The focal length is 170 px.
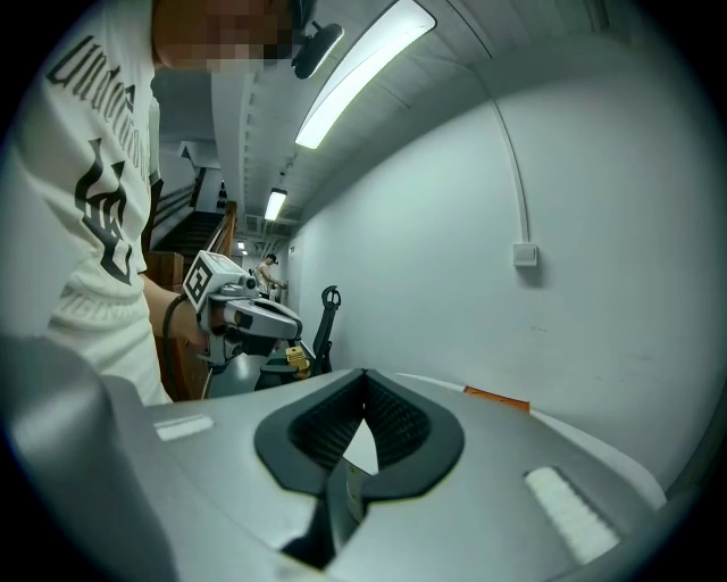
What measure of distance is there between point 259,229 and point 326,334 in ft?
12.14

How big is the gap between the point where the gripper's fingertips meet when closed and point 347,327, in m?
1.52

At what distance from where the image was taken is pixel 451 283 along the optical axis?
0.78 metres

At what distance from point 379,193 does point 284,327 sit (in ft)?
4.32

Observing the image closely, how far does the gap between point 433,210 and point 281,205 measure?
2300mm

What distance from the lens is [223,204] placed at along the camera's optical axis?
4.40 metres

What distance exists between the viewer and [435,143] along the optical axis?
82.1 cm

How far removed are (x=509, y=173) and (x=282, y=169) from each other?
2462 mm

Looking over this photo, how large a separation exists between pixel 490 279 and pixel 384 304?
2.259 ft

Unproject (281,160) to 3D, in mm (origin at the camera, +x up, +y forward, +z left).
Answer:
(1556, 1706, 1047)

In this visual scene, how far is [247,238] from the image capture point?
3.88 m

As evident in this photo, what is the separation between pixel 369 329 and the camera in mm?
1293

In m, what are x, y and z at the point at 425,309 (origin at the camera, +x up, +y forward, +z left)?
(-0.125, 0.900, -0.324)

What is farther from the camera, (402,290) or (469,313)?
(402,290)

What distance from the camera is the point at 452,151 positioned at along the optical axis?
0.74 m

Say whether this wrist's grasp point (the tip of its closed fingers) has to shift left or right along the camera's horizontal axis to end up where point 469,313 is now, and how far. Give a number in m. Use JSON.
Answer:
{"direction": "right", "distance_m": 0.474}

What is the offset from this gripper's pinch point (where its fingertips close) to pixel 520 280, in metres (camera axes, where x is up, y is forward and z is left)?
(0.079, 0.422, -0.605)

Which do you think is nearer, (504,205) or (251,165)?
(504,205)

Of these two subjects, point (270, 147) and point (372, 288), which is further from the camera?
point (270, 147)

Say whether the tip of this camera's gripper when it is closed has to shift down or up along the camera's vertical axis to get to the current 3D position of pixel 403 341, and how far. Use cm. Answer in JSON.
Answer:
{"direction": "down", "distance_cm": 28.5}

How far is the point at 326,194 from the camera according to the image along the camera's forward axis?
2168mm

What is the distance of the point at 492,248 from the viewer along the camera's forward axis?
62.2 centimetres

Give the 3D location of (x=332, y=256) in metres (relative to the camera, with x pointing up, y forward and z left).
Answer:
(0.346, 1.899, 0.382)

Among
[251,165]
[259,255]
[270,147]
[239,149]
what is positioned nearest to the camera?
[239,149]

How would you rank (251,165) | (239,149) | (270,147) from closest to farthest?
(239,149) → (270,147) → (251,165)

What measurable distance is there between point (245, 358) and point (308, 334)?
1.04 metres

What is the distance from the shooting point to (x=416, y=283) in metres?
0.96
